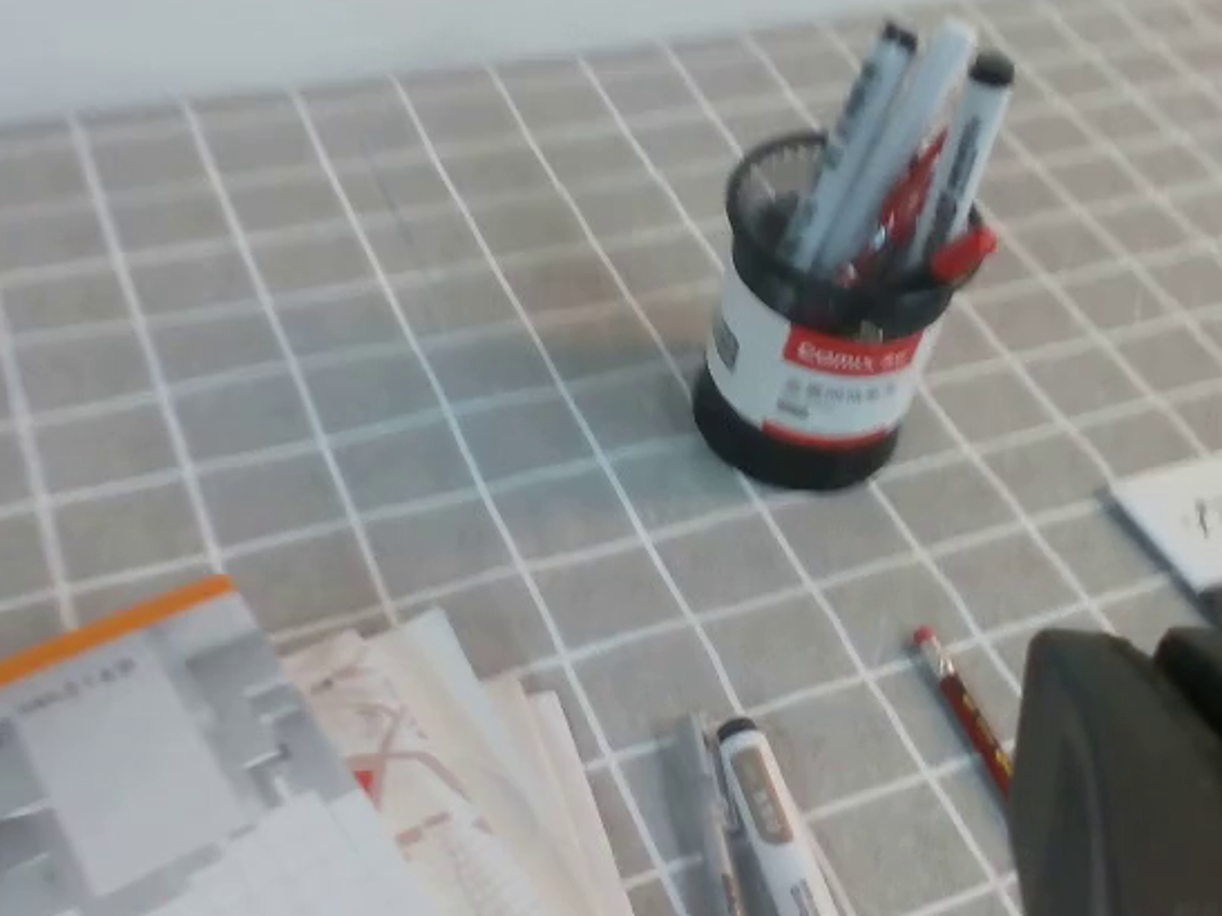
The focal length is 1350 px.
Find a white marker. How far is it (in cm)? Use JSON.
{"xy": [863, 117], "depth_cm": 42.6}
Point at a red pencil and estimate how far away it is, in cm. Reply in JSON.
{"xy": [968, 711], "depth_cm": 44.7}
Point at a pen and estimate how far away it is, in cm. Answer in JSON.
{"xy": [713, 816], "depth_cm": 41.3}
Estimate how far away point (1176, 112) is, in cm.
71.9
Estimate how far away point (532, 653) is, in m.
0.453
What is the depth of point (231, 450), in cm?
49.4
